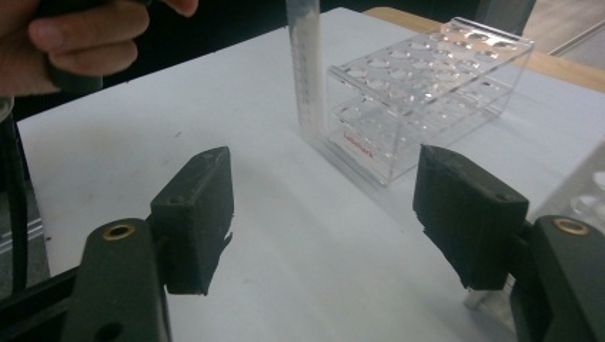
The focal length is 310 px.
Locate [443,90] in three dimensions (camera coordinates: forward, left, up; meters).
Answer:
(0.218, -0.099, 0.057)

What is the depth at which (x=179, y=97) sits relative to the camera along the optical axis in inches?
14.29

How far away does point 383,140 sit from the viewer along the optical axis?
0.787 ft

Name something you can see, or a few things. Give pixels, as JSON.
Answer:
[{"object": "clear rack", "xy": [420, 91]}, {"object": "held tube", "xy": [306, 64]}]

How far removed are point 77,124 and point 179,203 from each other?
348 mm

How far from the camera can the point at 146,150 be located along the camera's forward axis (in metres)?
0.301

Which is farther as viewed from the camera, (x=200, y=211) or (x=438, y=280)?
(x=438, y=280)

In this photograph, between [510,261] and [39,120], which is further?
[39,120]

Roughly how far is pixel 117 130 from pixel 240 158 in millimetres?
148

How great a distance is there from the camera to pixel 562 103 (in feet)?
1.016

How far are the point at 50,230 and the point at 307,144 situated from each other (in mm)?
221

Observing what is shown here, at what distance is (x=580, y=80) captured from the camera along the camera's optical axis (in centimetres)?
37.2

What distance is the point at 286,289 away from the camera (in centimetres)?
19.6

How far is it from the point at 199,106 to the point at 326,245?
0.739 ft

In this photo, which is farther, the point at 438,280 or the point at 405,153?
the point at 405,153

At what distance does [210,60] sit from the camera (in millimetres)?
423

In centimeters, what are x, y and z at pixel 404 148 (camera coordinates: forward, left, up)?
(24.3, -8.0, 1.7)

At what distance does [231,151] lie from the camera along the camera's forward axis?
0.959ft
